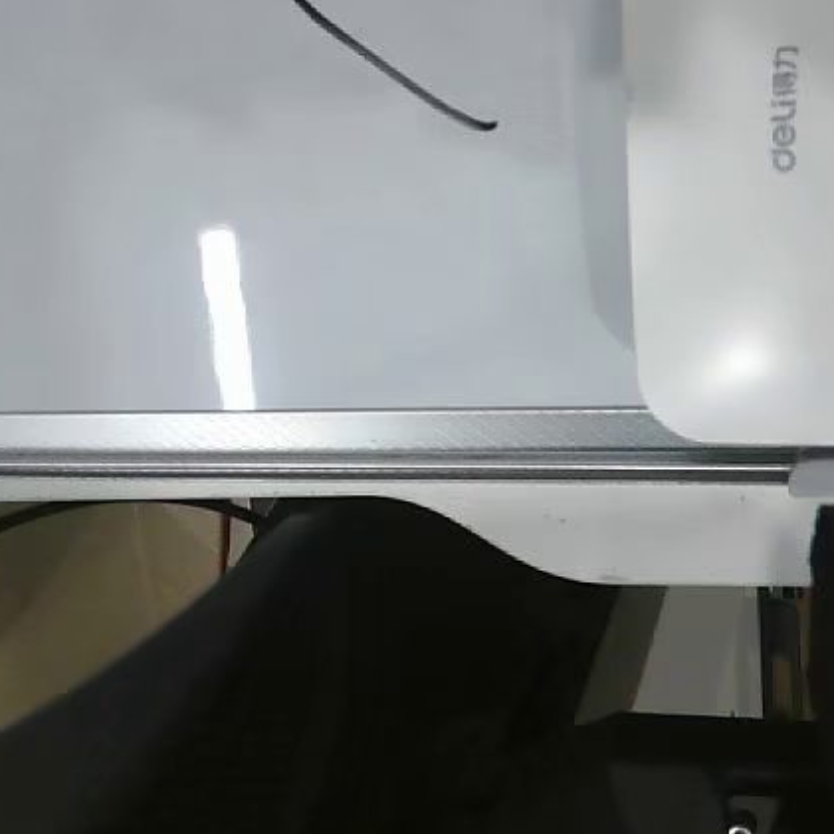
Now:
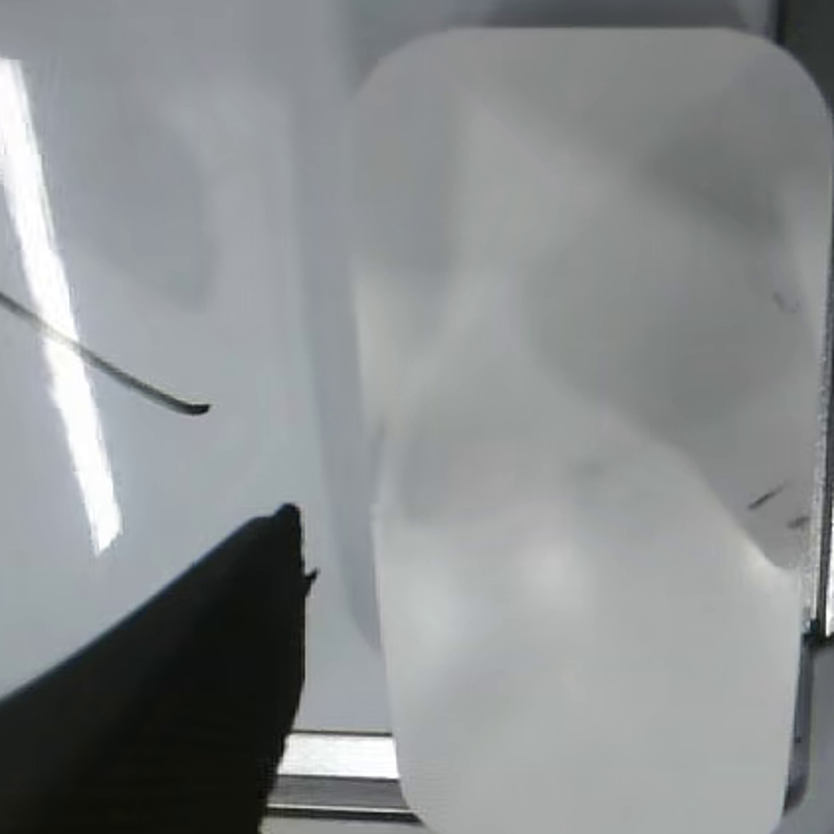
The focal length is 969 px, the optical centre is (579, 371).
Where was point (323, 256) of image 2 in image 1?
[583, 0]
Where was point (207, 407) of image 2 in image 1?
[494, 123]
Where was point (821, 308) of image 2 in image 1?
out of view
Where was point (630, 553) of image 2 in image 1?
[818, 126]
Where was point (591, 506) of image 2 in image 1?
[788, 88]
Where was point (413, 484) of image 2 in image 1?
[657, 86]
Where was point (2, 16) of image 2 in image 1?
out of view
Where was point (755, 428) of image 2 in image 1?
out of view
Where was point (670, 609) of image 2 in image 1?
out of view
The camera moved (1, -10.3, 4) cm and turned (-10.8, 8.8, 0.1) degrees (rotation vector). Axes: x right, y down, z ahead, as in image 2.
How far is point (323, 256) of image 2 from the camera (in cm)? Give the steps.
Match in image 1: (583, 0)
Lens distortion: small
With the camera's turn undone = (583, 0) rotated by (10.8, -8.8, -0.1) degrees = (425, -235)
Shift in y = -235 - 256 = -491 px
Pixels from centre = -235 - 371 = -606 px
Depth = (focal length * move down - pixels from centre * move ahead) / shift = (969 * (-10.3) - (-606) * 4) / (-491) = (-9980.7 - (-2424)) / (-491) = -7556.7 / (-491) = 15.4 cm
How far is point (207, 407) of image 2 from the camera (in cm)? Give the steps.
Match in image 1: (494, 123)
Lens distortion: small
With the camera's turn undone = (494, 123) rotated by (10.8, -8.8, -0.1) degrees = (328, -94)
Shift in y = -94 - 407 = -501 px
Pixels from centre = -94 - 371 = -465 px
Depth = (focal length * move down - pixels from centre * move ahead) / shift = (969 * (-10.3) - (-465) * 4) / (-501) = (-9980.7 - (-1860)) / (-501) = -8120.7 / (-501) = 16.2 cm
